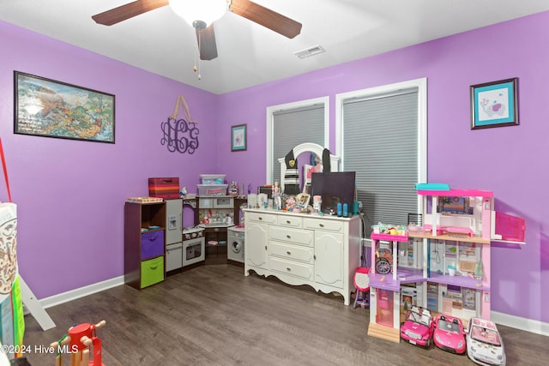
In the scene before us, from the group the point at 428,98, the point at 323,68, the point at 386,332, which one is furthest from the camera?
the point at 323,68

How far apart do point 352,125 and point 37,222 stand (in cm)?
361

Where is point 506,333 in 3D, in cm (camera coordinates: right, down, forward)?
(203, 131, 232)

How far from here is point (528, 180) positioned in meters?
2.36

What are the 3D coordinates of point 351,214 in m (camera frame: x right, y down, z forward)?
(0.86, 0.36, 2.96)

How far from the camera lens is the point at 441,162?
2752 mm

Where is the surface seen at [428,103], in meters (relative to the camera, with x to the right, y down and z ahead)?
(1.65, -0.85, 2.83)

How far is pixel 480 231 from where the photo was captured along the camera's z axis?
229cm

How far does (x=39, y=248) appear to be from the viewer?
8.84 feet

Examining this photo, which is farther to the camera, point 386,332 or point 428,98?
point 428,98

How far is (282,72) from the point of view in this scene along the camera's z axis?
3643 mm

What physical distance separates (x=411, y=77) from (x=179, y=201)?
3.25 meters

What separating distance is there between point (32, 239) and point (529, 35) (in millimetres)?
5071

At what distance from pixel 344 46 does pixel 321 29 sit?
456 mm

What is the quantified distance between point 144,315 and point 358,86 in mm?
3431

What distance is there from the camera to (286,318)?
8.23ft

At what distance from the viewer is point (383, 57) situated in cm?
308

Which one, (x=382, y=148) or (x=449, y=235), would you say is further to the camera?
(x=382, y=148)

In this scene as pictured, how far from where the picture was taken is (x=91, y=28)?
2586 mm

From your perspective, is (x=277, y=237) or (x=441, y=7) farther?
(x=277, y=237)

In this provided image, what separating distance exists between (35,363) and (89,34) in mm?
2925

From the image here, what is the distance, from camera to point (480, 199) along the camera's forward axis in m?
2.31

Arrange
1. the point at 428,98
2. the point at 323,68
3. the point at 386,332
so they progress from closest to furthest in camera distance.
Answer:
the point at 386,332 → the point at 428,98 → the point at 323,68
